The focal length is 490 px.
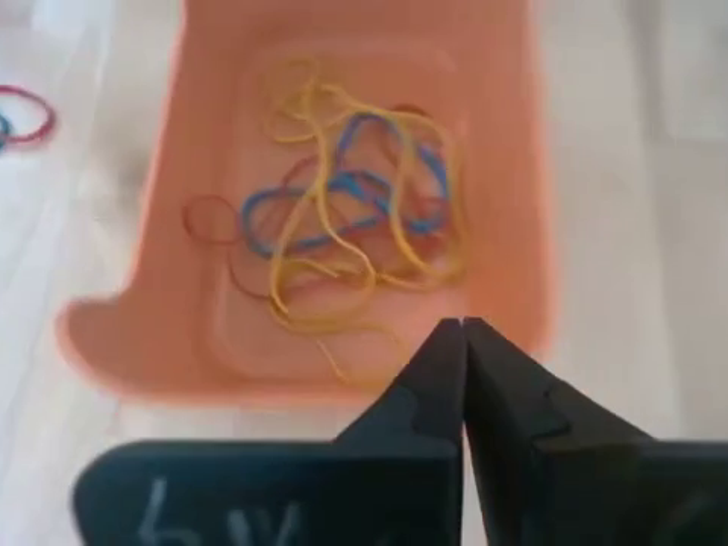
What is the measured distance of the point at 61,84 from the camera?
273mm

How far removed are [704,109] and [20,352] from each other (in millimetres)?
352

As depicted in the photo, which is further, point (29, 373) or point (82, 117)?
point (82, 117)

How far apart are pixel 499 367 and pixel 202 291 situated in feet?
0.557

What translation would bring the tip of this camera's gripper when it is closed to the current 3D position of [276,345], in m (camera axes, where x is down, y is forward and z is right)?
(0.013, 0.112, -0.058)

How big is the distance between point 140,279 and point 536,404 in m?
0.152

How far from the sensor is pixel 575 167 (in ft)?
0.788

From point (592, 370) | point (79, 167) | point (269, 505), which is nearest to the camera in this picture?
point (269, 505)

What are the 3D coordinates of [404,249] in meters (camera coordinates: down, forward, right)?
(-0.011, 0.229, 0.019)

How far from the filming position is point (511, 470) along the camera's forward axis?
0.065m

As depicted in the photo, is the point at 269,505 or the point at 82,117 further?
the point at 82,117

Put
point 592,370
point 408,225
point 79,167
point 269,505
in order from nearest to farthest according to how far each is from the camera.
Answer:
1. point 269,505
2. point 592,370
3. point 408,225
4. point 79,167

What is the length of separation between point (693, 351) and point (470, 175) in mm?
130

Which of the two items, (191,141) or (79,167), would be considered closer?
(191,141)

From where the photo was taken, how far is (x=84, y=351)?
0.489 feet

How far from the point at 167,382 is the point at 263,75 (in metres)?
0.165

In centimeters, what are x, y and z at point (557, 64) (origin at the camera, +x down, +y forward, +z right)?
(-11.4, 26.0, 10.6)

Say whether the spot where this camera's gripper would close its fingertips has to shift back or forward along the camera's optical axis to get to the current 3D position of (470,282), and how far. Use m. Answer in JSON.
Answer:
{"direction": "forward", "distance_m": 0.114}

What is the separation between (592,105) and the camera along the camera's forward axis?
25.1 cm

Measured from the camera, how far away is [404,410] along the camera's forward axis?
6.7 cm

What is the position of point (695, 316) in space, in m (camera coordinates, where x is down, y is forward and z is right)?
(0.020, 0.213, 0.152)

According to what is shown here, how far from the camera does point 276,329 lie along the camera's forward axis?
221mm

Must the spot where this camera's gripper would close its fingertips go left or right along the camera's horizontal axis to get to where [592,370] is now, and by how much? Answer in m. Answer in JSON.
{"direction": "right", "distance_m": 0.080}

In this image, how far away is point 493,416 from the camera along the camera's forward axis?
0.073 m

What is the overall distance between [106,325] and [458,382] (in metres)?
0.127

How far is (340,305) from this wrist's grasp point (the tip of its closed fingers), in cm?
12.0

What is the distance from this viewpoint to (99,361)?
0.499 ft
